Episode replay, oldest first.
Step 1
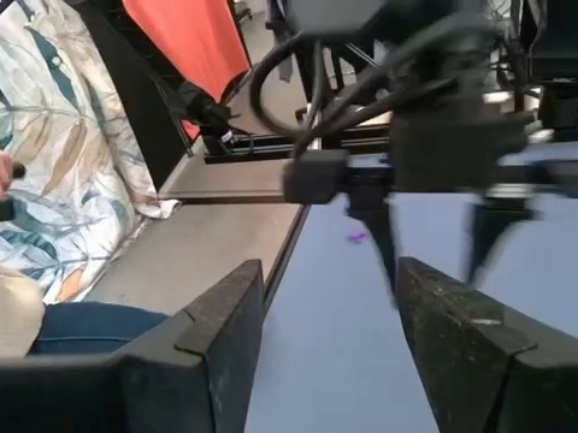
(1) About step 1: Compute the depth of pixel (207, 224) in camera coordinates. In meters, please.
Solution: 2.13 meters
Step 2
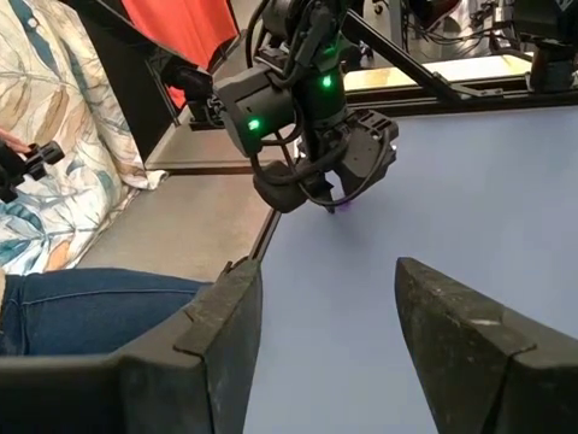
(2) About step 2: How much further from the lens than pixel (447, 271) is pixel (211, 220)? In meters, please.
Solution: 1.49 meters
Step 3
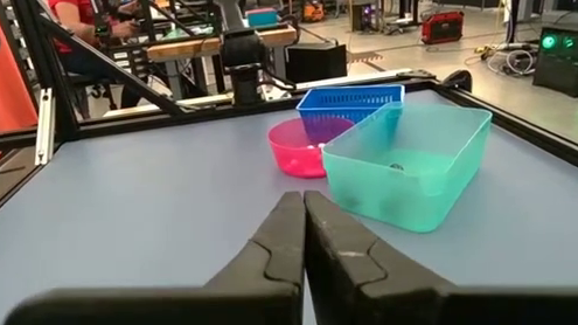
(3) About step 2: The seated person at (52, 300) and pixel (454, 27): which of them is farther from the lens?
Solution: Pixel (454, 27)
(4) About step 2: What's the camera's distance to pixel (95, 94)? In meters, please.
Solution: 1.89 meters
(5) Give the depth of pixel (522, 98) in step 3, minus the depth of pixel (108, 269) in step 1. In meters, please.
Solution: 1.12 meters
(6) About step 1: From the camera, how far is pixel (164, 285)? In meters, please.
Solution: 1.82 meters
